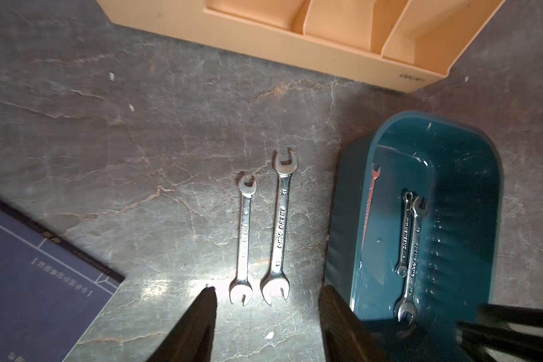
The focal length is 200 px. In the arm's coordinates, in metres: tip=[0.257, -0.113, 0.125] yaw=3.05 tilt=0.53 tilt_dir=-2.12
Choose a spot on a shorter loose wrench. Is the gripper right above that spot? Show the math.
Shorter loose wrench: at (244, 239)
Where the gripper would land: (239, 234)
Offset right in the picture ≈ 0.004 m
Offset up in the picture ≈ -0.005 m
Picture right, in the arm's axes = (cos(yaw), sin(yaw)) = (cos(3.05), sin(3.05)) = (-0.996, 0.091)
Picture up, in the arm's axes = (-sin(yaw), cos(yaw)) = (-0.091, -0.996)
Move = offset right · picture right + offset up · picture up = 0.004 · (-0.996, 0.091) + (-0.005) · (-0.091, -0.996) = (-0.004, 0.005) m
New position = tip + move = (0.257, -0.113) + (-0.004, 0.005) = (0.253, -0.108) m
Distance to move = √((-0.004)² + 0.005²) = 0.006 m
Lined up (within 0.02 m)? 0.006 < 0.02, so yes
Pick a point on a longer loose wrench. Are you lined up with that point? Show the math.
Longer loose wrench: at (280, 229)
Where the gripper would land: (239, 234)
Offset right in the picture ≈ 0.042 m
Offset up in the picture ≈ 0.003 m
Picture right, in the arm's axes = (cos(yaw), sin(yaw)) = (cos(3.05), sin(3.05)) = (-0.996, 0.091)
Picture up, in the arm's axes = (-sin(yaw), cos(yaw)) = (-0.091, -0.996)
Move = offset right · picture right + offset up · picture up = 0.042 · (-0.996, 0.091) + 0.003 · (-0.091, -0.996) = (-0.042, 0.001) m
New position = tip + move = (0.257, -0.113) + (-0.042, 0.001) = (0.215, -0.112) m
Distance to move = √((-0.042)² + 0.001²) = 0.042 m
Lined up (within 0.02 m)? 0.042 ≥ 0.02, so no
